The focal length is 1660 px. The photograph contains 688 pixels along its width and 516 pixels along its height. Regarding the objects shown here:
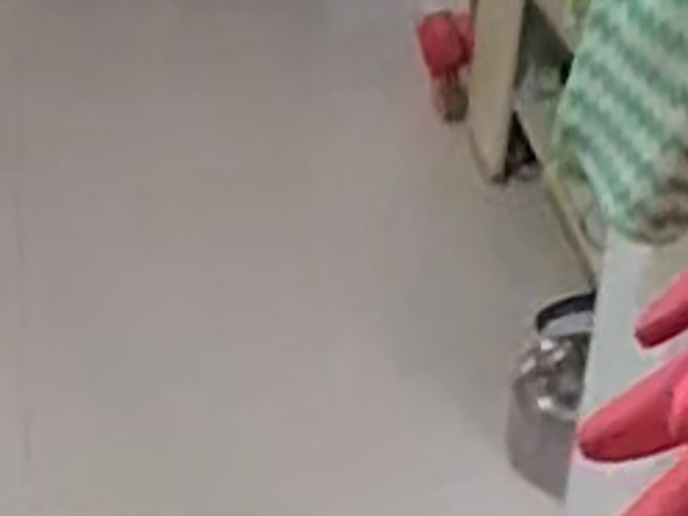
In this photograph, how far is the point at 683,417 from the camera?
1.630 ft

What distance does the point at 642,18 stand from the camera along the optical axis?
0.64 metres

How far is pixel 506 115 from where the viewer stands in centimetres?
243.6

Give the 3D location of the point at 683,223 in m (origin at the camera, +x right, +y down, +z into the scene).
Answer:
(0.133, -0.014, 0.644)

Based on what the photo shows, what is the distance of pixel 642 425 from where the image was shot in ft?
1.78

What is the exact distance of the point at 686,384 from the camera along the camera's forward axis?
0.49m

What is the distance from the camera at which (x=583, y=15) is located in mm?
684

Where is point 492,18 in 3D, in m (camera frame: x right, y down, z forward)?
(0.210, -0.337, 2.334)

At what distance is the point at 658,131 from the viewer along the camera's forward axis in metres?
0.63

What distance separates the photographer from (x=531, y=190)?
257.3 cm

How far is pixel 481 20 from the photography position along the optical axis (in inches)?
93.69
